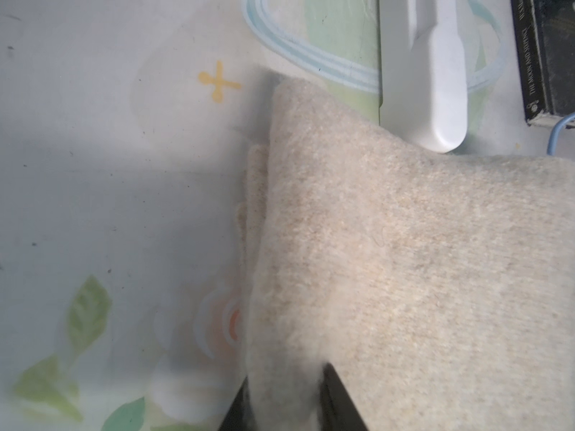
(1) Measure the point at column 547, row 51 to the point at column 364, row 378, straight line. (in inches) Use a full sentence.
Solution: From the point at column 547, row 51 to the point at column 364, row 378 it is 13.7 in.
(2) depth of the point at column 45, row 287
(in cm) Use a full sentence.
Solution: The camera sees the point at column 45, row 287 at a depth of 10.9 cm.
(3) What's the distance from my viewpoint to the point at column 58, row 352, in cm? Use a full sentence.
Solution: The z-distance from the camera to the point at column 58, row 352 is 10.7 cm.
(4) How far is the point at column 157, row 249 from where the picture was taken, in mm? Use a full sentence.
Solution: The point at column 157, row 249 appears at a camera distance of 125 mm.
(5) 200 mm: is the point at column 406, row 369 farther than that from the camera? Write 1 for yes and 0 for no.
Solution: 0
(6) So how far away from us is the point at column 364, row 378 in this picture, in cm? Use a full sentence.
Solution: Measured from the camera, the point at column 364, row 378 is 9.9 cm away.
